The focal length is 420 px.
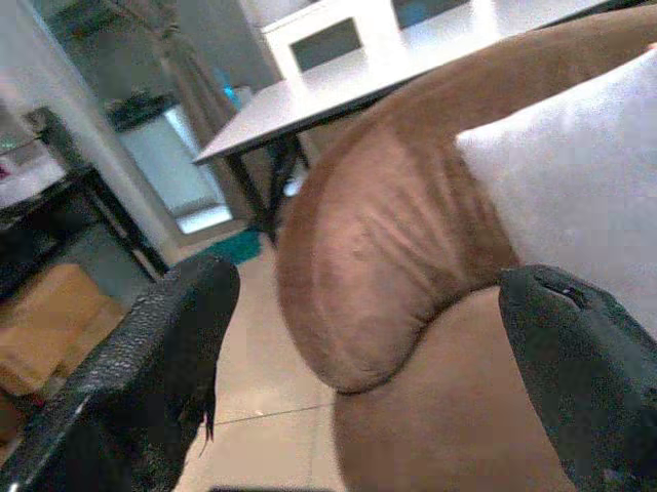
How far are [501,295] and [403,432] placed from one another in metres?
0.540

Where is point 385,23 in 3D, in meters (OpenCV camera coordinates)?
(0.162, -0.712, 1.329)

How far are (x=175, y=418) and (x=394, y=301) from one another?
0.616 meters

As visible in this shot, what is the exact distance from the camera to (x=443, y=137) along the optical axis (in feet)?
2.285

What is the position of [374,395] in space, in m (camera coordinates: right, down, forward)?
(0.063, 0.237, 0.660)

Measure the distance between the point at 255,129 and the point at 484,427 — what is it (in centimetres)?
74.5

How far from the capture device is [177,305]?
6.9 cm

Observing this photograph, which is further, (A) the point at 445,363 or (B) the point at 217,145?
(B) the point at 217,145

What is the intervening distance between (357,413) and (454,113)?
51.3 centimetres

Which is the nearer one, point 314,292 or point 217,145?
point 314,292

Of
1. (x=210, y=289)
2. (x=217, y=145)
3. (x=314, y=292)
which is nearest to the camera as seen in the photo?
(x=210, y=289)

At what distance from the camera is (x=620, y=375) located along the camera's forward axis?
62mm

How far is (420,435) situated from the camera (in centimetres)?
56.5

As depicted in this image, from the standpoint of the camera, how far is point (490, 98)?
0.681 metres

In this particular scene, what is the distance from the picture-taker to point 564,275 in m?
0.086

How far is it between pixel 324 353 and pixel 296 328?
0.056 metres

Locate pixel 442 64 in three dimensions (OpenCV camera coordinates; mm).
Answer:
(206, -346, 791)

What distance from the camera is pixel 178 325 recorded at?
0.224ft

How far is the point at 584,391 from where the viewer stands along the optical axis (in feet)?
0.232

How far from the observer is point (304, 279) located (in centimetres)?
61.6

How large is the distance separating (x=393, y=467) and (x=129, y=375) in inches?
22.68

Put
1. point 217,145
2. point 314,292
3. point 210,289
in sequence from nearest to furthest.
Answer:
1. point 210,289
2. point 314,292
3. point 217,145

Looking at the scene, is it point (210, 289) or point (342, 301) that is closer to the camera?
point (210, 289)
